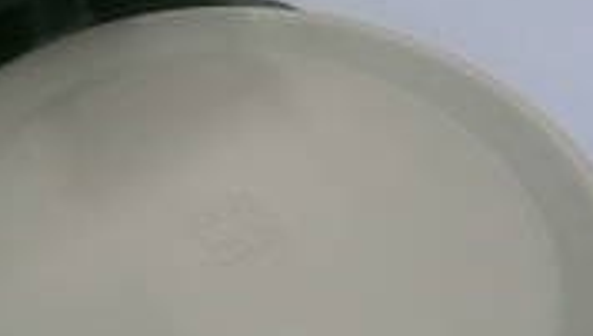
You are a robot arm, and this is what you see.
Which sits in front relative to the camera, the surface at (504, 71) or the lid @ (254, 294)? The lid @ (254, 294)
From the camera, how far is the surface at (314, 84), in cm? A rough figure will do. 9 cm
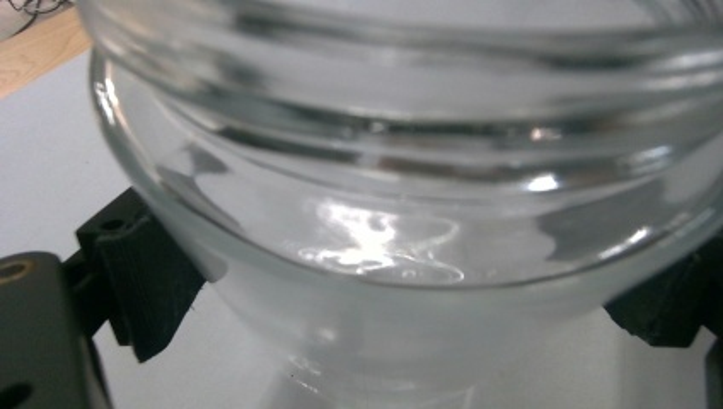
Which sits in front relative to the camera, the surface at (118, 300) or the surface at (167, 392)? The surface at (118, 300)
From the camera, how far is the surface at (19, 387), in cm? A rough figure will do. 5 cm
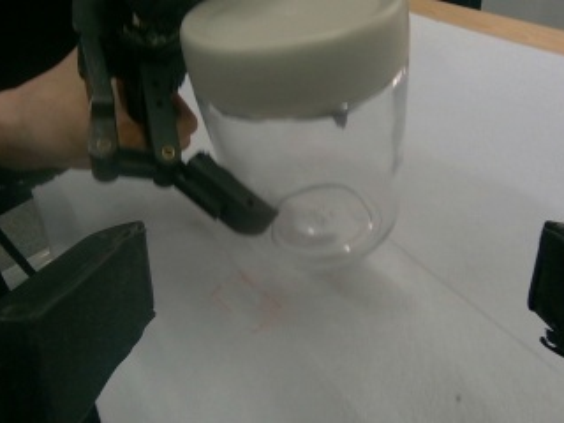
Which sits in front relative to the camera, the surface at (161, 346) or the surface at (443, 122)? The surface at (161, 346)
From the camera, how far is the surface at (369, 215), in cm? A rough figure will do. 28 cm
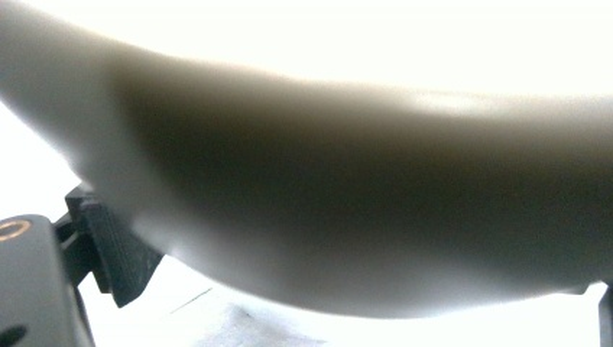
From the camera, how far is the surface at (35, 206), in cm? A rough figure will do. 12 cm
